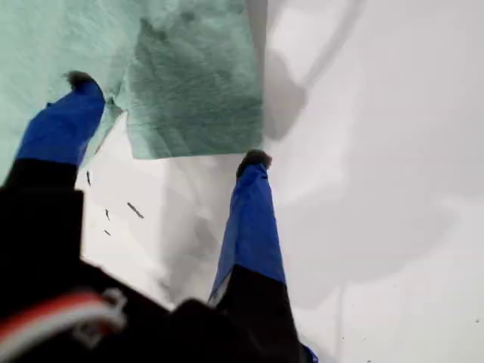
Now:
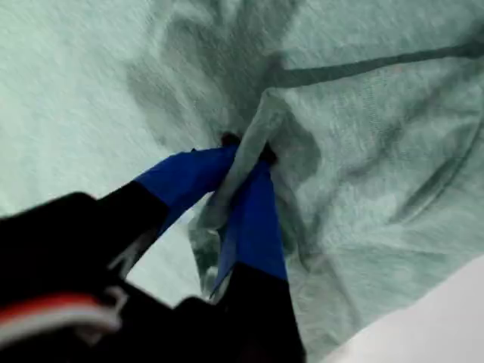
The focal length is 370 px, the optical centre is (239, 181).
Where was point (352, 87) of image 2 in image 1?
out of view
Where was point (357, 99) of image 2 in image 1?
out of view
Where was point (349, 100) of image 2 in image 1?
out of view
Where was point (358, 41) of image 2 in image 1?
out of view
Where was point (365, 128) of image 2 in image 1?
out of view
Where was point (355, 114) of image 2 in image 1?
out of view
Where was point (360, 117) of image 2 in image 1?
out of view
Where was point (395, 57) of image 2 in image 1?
out of view
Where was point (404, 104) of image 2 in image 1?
out of view
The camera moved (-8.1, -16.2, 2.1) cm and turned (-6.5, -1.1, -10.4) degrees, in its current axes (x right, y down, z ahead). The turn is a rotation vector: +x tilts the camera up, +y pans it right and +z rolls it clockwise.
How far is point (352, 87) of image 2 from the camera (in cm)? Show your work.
In image 1: out of view, so can't triangulate
Depth ≈ 12.7 cm
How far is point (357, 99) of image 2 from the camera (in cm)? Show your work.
In image 1: out of view, so can't triangulate
Depth ≈ 12.8 cm
